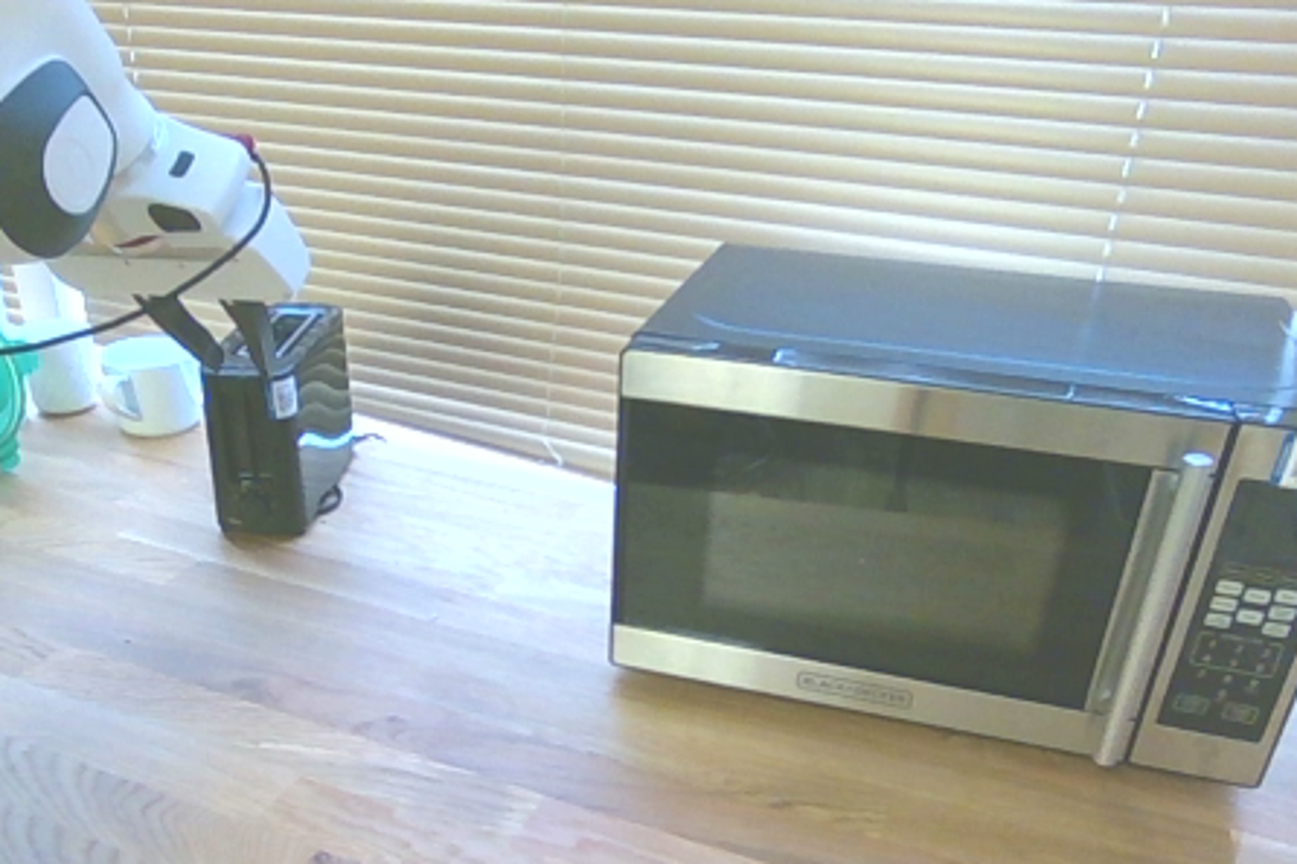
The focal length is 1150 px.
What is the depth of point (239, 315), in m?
0.83
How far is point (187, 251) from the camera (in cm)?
77.3
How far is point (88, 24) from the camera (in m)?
0.65
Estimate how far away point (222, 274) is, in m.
0.78
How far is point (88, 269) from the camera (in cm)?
81.7
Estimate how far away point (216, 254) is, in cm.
76.7
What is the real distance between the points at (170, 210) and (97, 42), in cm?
9.8
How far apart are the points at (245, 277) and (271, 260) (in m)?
0.04
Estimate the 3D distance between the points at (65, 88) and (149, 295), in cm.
23.2
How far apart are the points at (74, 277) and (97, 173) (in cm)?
21.3
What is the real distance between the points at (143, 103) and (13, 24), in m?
0.10
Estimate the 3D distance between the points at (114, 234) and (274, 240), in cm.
9.9
